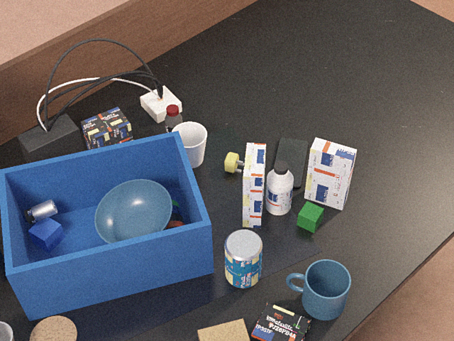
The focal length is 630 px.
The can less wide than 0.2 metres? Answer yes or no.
yes
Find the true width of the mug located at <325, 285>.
About 0.11 metres, judging by the image.
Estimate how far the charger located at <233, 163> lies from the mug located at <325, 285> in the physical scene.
They're about 0.36 metres apart.
